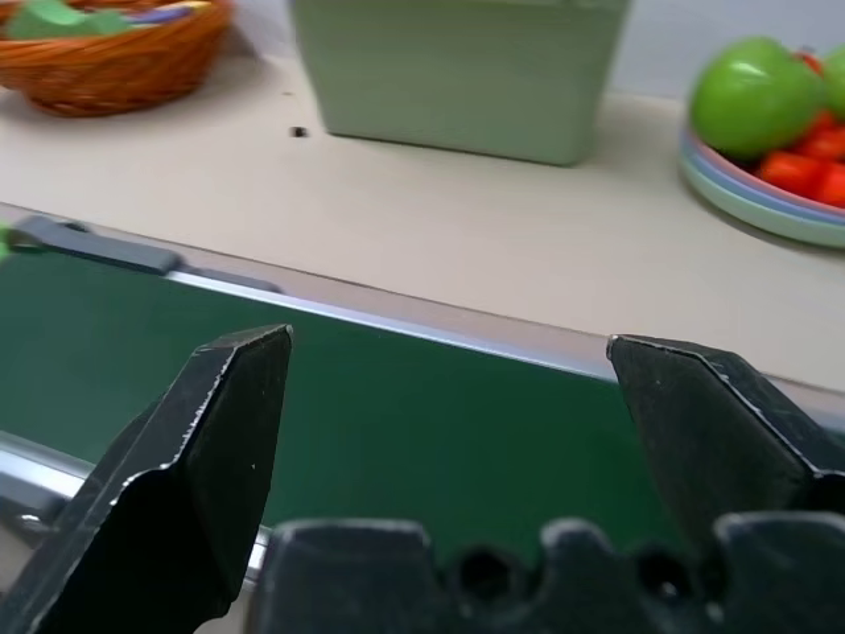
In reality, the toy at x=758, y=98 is 71 millimeters wide.
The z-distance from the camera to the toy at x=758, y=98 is 311 millimeters.
